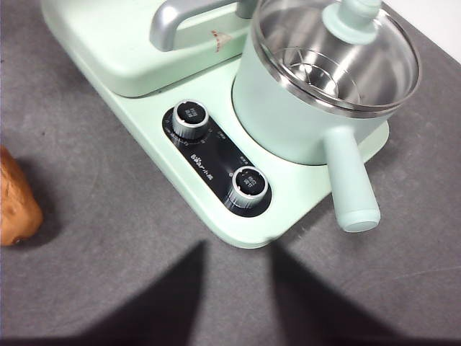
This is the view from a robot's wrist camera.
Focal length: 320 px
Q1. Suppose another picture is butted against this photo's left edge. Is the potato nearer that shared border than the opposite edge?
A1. yes

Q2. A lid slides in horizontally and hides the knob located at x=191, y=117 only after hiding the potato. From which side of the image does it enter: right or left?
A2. left

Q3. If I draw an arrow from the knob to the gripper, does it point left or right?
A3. right

